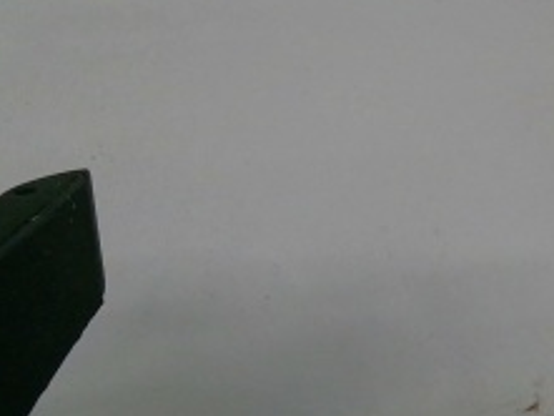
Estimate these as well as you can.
What's the distance to the spot at pixel [254, 354] from the camera position, in m? A rough figure will do. 0.14 m
distance from camera to the spot at pixel [512, 146], in m? A rough figure will do. 0.20 m
Please tell me the depth of the spot at pixel [16, 86] as seen from the camera. (in m) A rough figure will do. 0.19 m
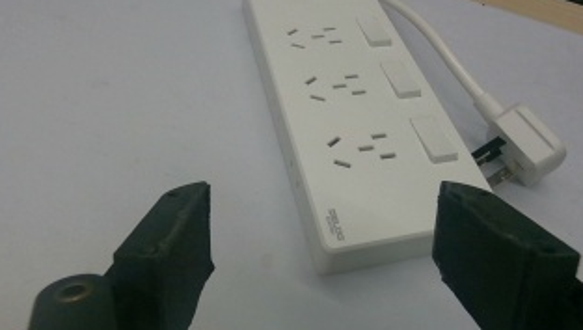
What's the distance to the spot at pixel [453, 157] from the camera position, in m? A rough figure will do. 0.20 m
distance from camera to the spot at pixel [427, 254], in m? A rough figure will do. 0.19 m
Please tell me the depth of the spot at pixel [494, 215] as seen from the camera. (in m) A rough figure will do. 0.08 m
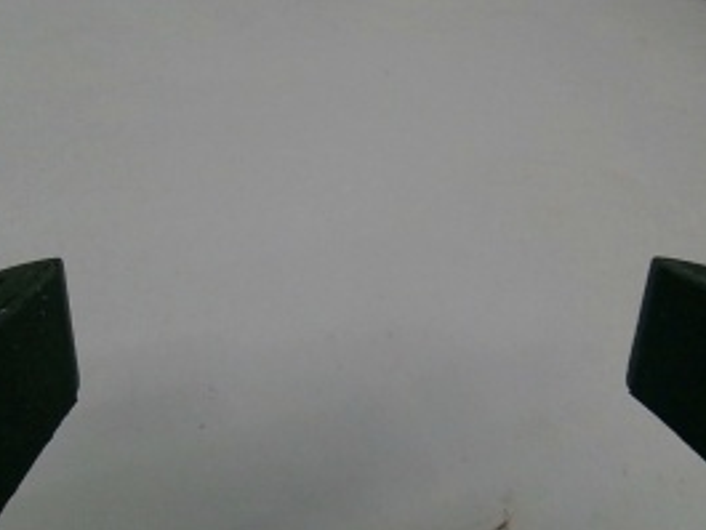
What's the distance to the spot at pixel [590, 203] from the camera position, in m? A rough figure will do. 0.22 m
distance from camera to the spot at pixel [670, 161], in m? A rough figure will do. 0.25 m
Please tell me the depth of the spot at pixel [323, 350] as seen from the camera. (in m) A rough figure will do. 0.16 m
